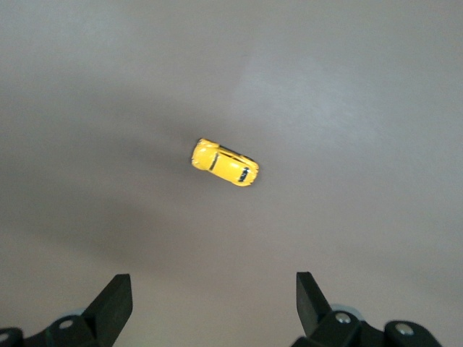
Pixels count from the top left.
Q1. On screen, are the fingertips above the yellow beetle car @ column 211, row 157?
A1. No.

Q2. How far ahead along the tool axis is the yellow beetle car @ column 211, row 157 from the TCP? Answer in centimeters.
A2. 26.5cm.

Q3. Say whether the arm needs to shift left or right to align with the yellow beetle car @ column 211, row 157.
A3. Left.

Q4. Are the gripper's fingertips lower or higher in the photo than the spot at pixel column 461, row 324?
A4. Higher.

